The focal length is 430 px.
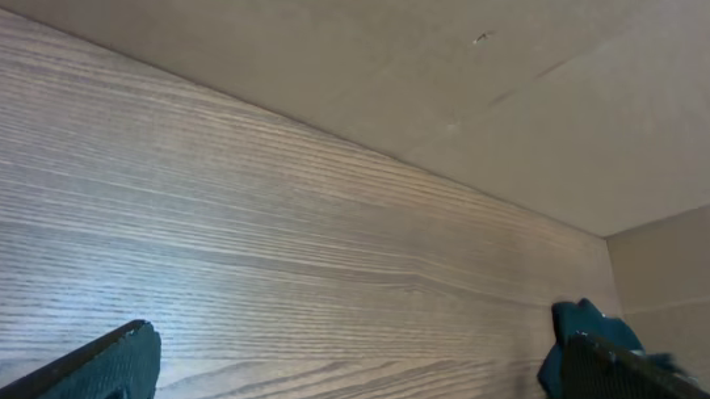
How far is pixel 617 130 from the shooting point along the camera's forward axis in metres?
0.533

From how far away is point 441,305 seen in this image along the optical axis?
0.553 metres

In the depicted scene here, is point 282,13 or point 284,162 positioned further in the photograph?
point 284,162

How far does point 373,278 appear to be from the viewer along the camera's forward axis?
1.614ft

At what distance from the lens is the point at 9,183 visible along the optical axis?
30.3cm

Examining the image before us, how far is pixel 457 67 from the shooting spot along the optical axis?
16.18 inches

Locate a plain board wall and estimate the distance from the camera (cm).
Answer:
[469, 63], 40.8 cm

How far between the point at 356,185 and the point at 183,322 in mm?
249

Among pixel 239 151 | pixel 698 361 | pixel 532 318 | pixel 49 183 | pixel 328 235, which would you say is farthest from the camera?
pixel 698 361

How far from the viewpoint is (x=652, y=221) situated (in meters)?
0.879

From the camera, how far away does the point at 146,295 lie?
33.8cm

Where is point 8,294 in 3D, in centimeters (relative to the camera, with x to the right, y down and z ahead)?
(-23.0, 6.3, 28.5)

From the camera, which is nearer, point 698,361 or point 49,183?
point 49,183

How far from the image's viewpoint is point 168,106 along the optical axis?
0.395 metres

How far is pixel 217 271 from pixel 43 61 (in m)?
0.218

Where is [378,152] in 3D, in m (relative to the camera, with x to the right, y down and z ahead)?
(0.031, -0.061, 0.560)

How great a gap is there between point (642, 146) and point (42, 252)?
0.685 meters
